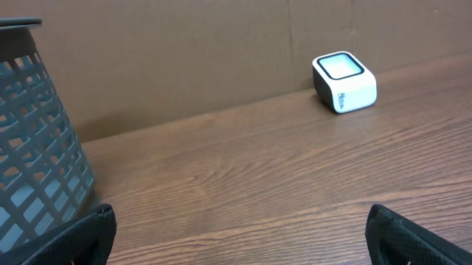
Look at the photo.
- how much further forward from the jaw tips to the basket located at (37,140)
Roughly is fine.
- 18 cm
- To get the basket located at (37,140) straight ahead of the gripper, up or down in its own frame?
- down
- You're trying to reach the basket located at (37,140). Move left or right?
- left
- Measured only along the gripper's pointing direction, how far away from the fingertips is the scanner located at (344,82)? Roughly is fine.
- 37 cm
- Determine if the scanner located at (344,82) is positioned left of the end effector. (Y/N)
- N
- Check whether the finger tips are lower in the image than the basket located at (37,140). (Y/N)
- Y
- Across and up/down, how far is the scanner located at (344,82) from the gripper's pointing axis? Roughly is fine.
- 20 cm right, 4 cm down
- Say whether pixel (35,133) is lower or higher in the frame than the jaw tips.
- higher
